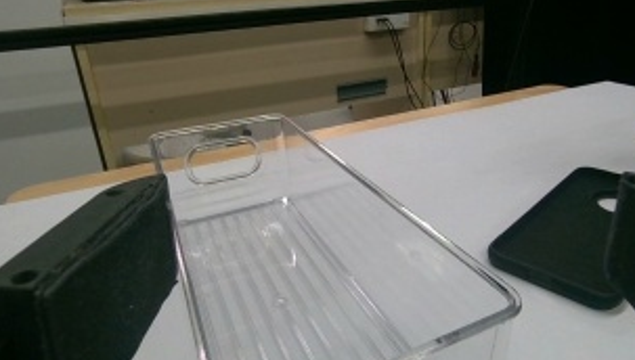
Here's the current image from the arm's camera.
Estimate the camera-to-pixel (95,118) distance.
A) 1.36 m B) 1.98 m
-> A
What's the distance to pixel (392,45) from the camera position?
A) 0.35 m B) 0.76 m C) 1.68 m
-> C
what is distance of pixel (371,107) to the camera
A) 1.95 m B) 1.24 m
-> A
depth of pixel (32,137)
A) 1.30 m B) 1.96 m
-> A
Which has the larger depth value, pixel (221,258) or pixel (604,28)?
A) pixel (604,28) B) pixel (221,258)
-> A
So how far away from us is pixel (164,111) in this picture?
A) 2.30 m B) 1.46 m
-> B
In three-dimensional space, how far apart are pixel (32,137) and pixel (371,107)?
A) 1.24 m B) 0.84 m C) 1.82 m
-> A
